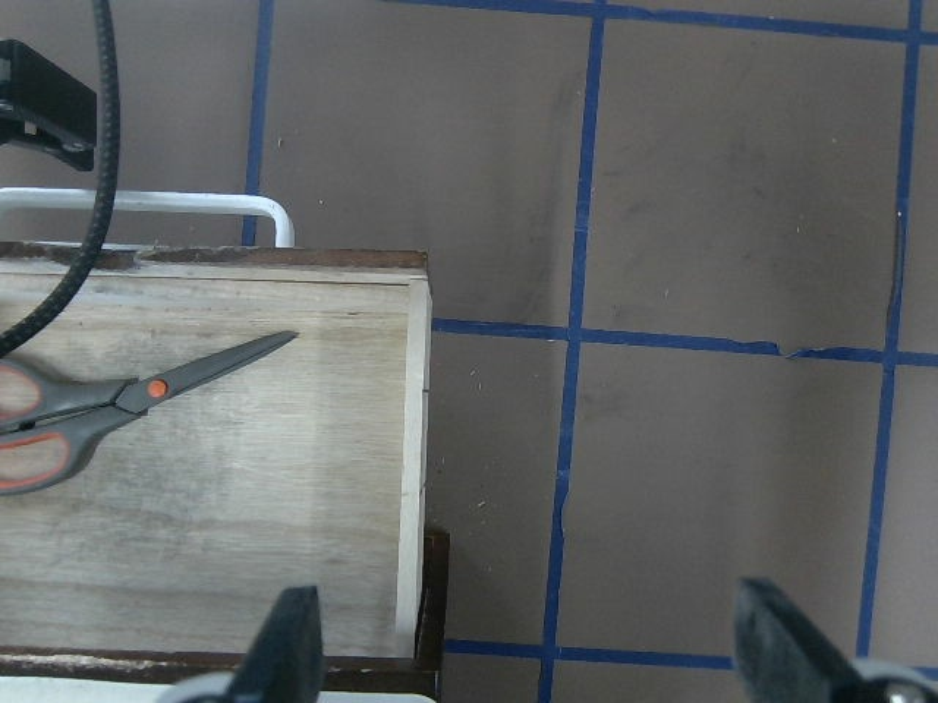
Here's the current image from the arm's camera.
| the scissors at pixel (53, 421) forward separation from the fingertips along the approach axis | 21.4 cm. |
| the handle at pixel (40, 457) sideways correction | 25.4 cm to the left. |
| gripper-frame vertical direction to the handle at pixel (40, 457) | Down. |
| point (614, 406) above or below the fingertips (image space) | Above. |
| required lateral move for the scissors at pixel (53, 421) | Left. |
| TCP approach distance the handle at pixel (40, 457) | 21.4 cm. |
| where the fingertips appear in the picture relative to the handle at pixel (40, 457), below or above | Below. |
